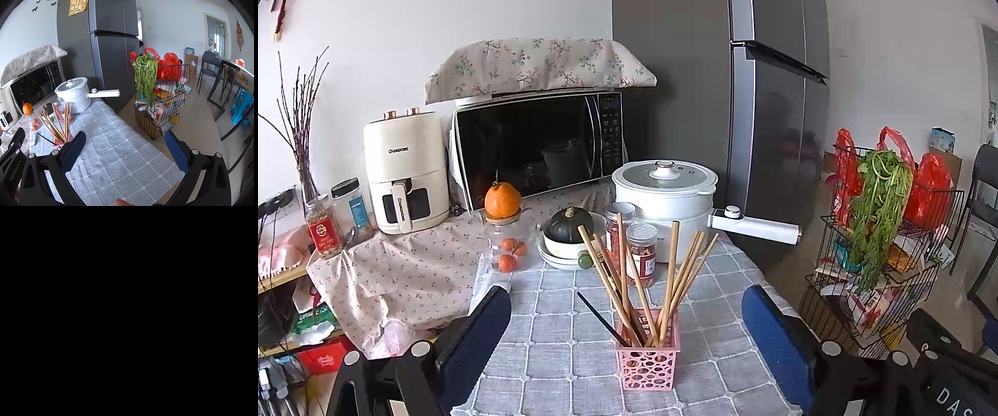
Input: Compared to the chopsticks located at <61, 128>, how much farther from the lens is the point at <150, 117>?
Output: 35.8 centimeters
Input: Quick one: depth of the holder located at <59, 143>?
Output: 30.1 centimeters
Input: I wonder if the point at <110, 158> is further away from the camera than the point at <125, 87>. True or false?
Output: False
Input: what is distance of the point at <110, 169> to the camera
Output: 29.4 centimeters
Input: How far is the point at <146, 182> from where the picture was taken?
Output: 23.7 centimeters
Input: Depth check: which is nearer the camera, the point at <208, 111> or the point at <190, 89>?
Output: The point at <190, 89>
